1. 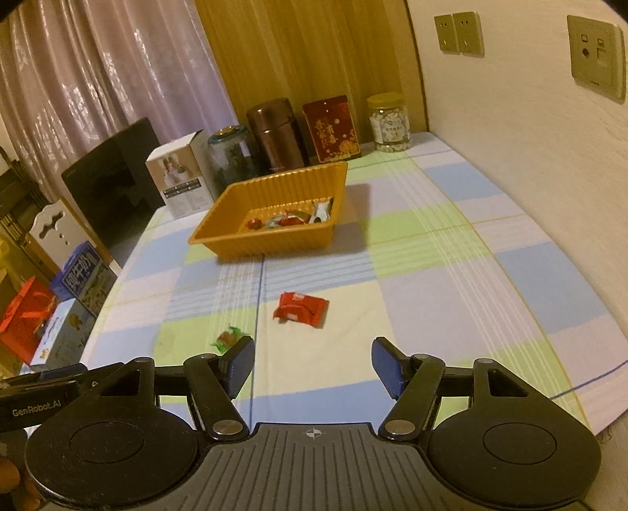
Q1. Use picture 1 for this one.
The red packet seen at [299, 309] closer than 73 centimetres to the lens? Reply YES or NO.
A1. YES

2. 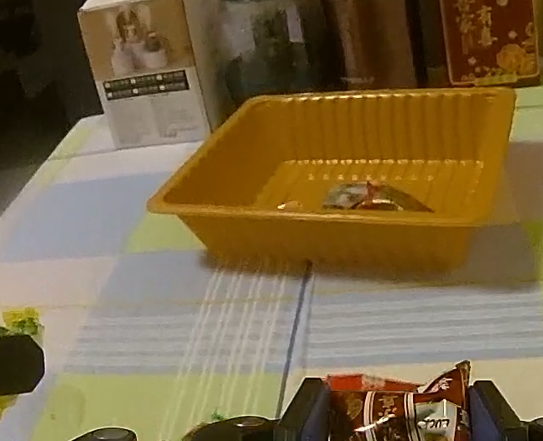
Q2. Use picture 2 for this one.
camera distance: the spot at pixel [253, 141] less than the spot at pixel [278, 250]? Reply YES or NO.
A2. NO

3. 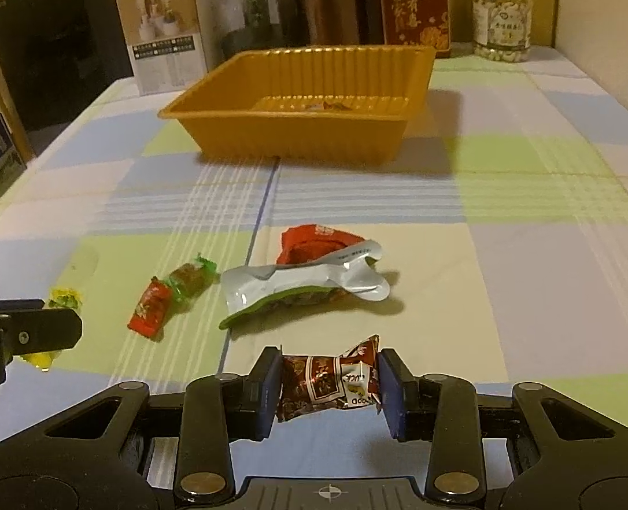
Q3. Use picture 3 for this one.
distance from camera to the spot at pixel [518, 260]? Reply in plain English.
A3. The scene depth at the spot at pixel [518, 260] is 29.6 centimetres.

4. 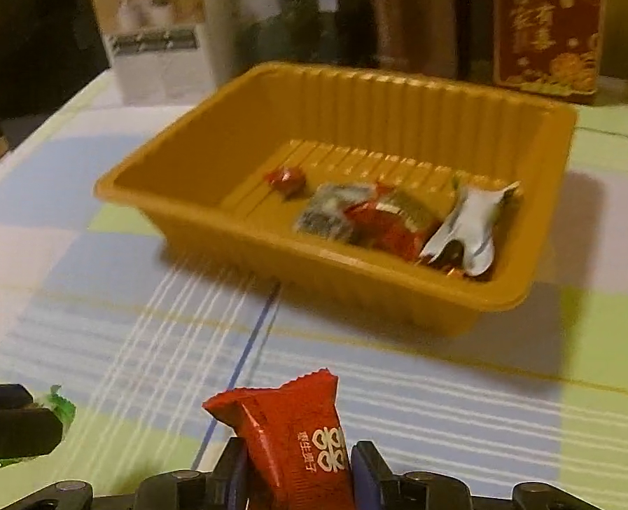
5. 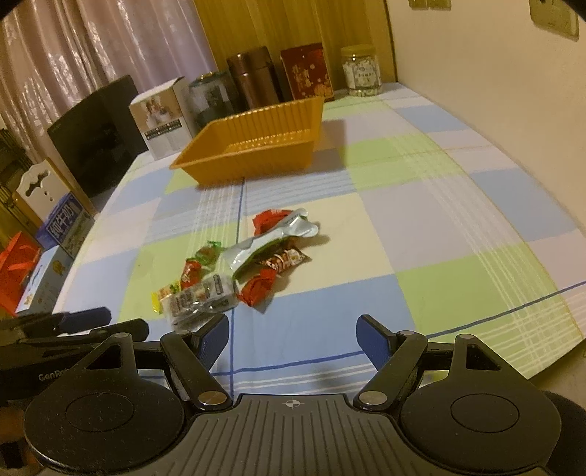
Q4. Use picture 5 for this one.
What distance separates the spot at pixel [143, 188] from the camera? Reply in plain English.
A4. Along the camera's viewing axis, the spot at pixel [143, 188] is 56.8 centimetres out.

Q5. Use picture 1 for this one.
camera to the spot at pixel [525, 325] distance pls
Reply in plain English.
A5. In camera coordinates, the spot at pixel [525, 325] has a depth of 27.7 centimetres.

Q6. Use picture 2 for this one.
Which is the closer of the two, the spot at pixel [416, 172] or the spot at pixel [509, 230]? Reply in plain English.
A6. For the spot at pixel [416, 172] versus the spot at pixel [509, 230], closer to the camera is the spot at pixel [509, 230].

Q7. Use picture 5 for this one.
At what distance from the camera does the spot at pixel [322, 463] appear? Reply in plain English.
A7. The scene depth at the spot at pixel [322, 463] is 3.8 centimetres.

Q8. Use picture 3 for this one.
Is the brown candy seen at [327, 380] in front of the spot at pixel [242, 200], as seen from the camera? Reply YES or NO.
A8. YES

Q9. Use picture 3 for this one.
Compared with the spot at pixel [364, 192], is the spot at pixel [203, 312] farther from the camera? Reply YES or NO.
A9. NO

